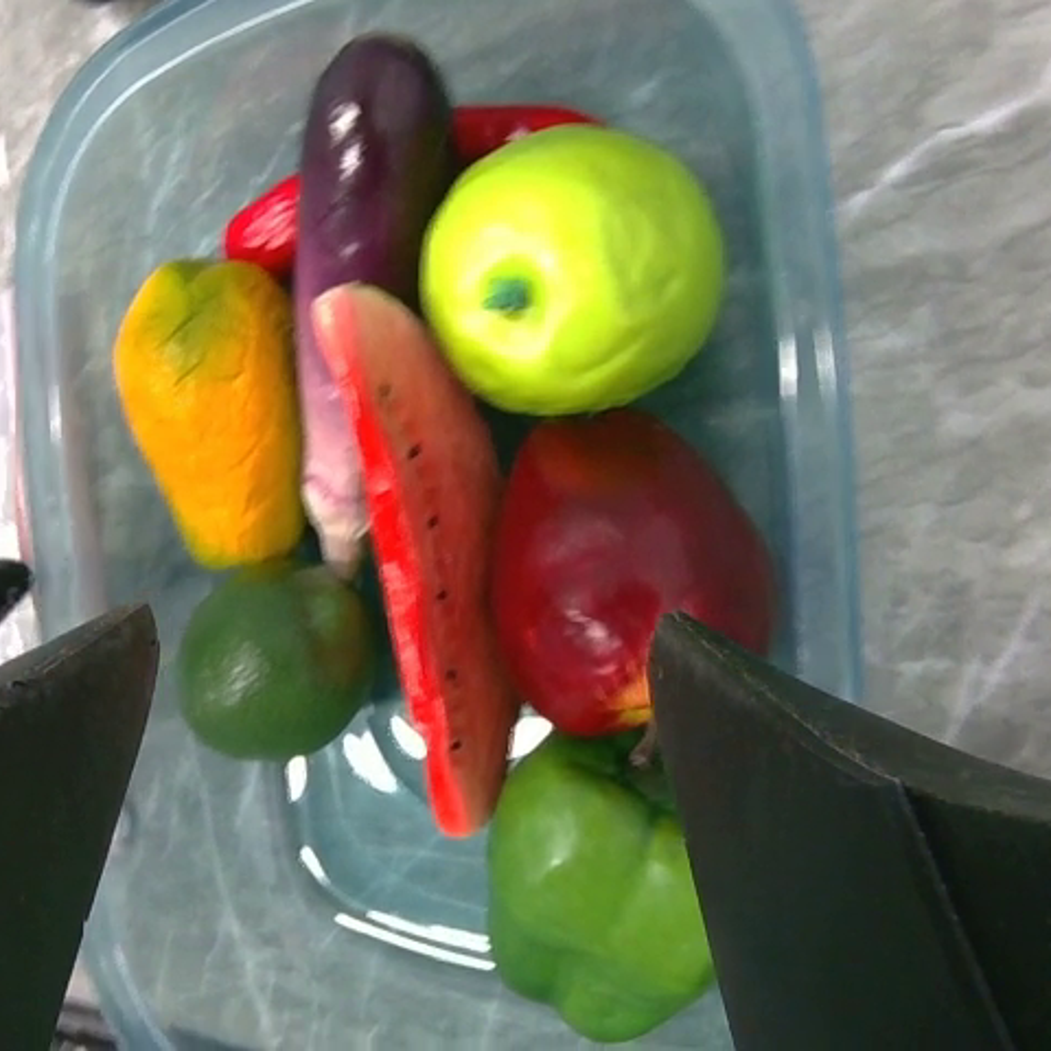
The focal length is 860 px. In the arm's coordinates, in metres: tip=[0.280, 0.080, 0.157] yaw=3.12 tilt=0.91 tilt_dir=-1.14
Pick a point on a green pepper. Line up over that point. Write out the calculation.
Green pepper: pixel (596, 931)
Going straight down, the gripper lands at: (560, 572)
Error right in the picture ≈ 0.012 m
Error up in the picture ≈ -0.091 m
Picture right, in the arm's axes = (cos(yaw), sin(yaw)) = (cos(3.12), sin(3.12)) = (-1.000, 0.022)
Picture up, in the arm's axes = (-sin(yaw), cos(yaw)) = (-0.022, -1.000)
Move = error right × picture right + error up × picture up = 0.012 × (-1.000, 0.022) + (-0.091) × (-0.022, -1.000) = (-0.010, 0.091) m
Goal = tip + move = (0.280, 0.080) + (-0.010, 0.091) = (0.270, 0.171) m
Length of the move = √((-0.010)² + 0.091²) = 0.092 m
Lined up before moving (within 0.02 m)? 0.092 ≥ 0.02, so no
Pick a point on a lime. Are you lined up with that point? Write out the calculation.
Lime: pixel (274, 657)
Going straight down, the gripper lands at: (560, 572)
Error right in the picture ≈ -0.098 m
Error up in the picture ≈ -0.036 m
Picture right, in the arm's axes = (cos(yaw), sin(yaw)) = (cos(3.12), sin(3.12)) = (-1.000, 0.022)
Picture up, in the arm's axes = (-sin(yaw), cos(yaw)) = (-0.022, -1.000)
Move = error right × picture right + error up × picture up = -0.098 × (-1.000, 0.022) + (-0.036) × (-0.022, -1.000) = (0.099, 0.034) m
Goal = tip + move = (0.280, 0.080) + (0.099, 0.034) = (0.379, 0.114) m
Length of the move = √(0.099² + 0.034²) = 0.105 m
Lined up (within 0.02 m)? 0.105 ≥ 0.02, so no
